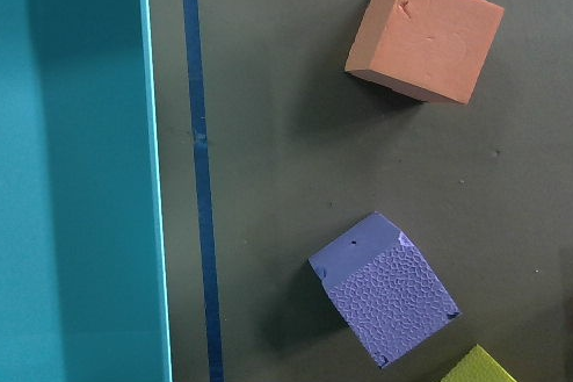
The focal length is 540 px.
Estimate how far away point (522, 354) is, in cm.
39.5
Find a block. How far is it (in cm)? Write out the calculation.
Pixel: (425, 35)
Edge pixels: (365, 16), (482, 62)
Apparent span = √((482 − 365)² + (62 − 16)²) = 126 px
Actual span ≈ 7.7 cm
Distance from the camera = focal length × actual span / apparent span = 540 × 7.7 / 126 = 33.0 cm
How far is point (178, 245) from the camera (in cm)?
38.2
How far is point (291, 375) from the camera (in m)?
0.393
